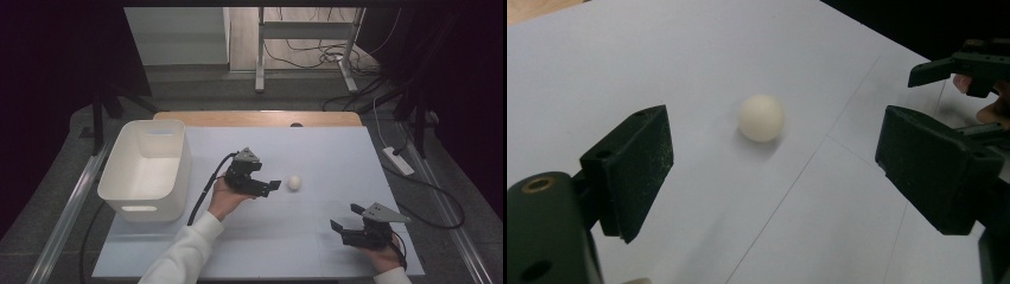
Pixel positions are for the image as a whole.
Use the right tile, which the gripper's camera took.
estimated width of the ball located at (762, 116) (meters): 0.038
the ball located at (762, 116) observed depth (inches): 7.9
